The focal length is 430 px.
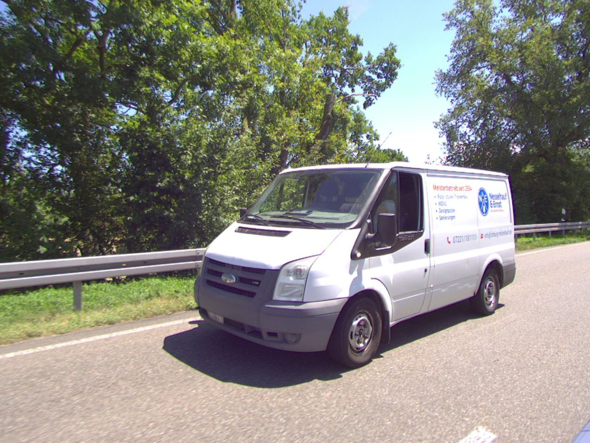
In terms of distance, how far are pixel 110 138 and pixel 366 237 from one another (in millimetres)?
8499

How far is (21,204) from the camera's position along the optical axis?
9.05 metres

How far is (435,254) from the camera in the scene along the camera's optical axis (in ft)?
16.1

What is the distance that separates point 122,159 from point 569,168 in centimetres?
2629

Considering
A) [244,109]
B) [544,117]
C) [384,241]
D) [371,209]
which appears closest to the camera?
[384,241]

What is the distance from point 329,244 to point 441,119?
3445 centimetres

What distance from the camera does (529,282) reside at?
27.6 feet

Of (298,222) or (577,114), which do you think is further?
(577,114)

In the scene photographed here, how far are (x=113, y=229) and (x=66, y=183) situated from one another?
1543 millimetres

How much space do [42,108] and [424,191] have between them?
7.99 metres

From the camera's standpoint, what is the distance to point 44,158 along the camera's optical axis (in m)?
10.00

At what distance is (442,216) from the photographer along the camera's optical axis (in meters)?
5.06

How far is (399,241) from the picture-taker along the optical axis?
4303mm

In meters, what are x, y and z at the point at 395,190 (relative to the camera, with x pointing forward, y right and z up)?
(4.49, 1.03, 0.31)

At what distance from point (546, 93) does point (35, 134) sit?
27.5 m

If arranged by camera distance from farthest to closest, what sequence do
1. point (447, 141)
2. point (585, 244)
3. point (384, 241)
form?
point (447, 141), point (585, 244), point (384, 241)

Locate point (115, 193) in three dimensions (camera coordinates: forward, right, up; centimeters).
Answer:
(1052, -456, 68)

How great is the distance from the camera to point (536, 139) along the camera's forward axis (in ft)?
85.1

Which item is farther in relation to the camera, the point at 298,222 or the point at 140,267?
the point at 140,267

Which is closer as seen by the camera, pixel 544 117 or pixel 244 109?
pixel 244 109

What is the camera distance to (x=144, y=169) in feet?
32.4

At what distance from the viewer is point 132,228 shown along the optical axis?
955 centimetres

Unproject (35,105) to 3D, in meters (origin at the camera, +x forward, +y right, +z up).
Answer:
(9.14, -5.85, 2.51)
